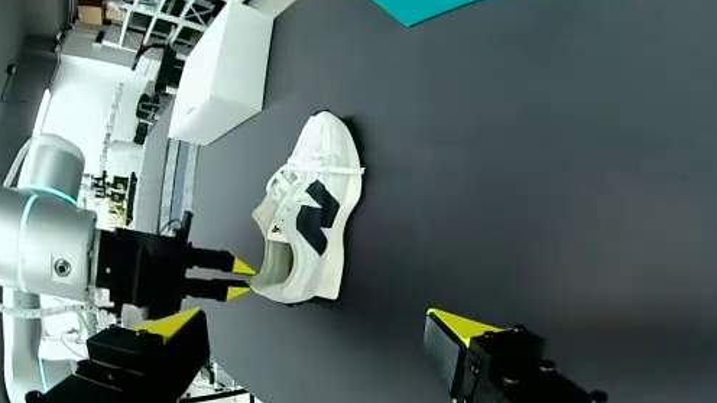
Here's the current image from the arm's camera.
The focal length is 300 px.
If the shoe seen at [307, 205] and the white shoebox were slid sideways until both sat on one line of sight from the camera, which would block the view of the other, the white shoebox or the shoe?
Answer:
the shoe
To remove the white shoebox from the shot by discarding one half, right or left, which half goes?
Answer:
left
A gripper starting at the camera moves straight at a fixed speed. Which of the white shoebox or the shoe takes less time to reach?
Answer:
the shoe
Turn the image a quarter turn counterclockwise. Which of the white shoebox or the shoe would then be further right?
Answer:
the shoe
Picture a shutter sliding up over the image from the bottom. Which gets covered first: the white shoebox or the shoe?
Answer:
the shoe
